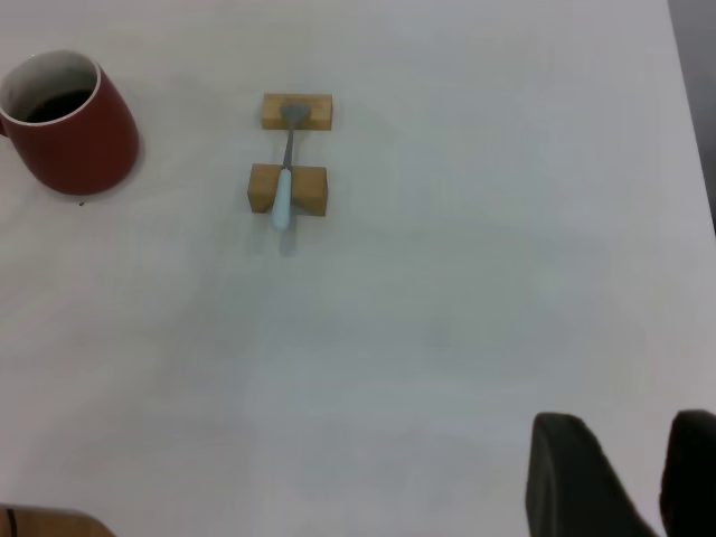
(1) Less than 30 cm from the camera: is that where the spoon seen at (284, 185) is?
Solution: no
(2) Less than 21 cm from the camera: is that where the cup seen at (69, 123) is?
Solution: no
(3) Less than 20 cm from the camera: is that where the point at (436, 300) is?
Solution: no
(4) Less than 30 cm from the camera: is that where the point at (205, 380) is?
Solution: no
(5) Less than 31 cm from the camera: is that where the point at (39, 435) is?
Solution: no
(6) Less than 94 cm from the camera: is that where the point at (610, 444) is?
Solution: yes
